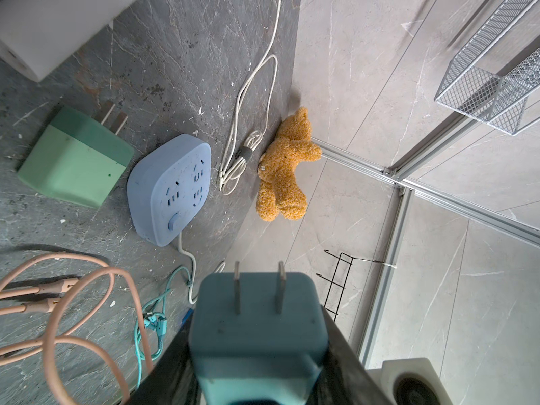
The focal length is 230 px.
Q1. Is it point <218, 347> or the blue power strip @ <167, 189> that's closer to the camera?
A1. point <218, 347>

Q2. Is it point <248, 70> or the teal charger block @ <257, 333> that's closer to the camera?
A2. the teal charger block @ <257, 333>

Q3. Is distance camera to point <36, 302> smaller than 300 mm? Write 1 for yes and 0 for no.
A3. 1

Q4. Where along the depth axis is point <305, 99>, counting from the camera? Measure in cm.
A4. 68.4 cm

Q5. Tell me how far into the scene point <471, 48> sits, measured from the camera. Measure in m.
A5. 0.363 m

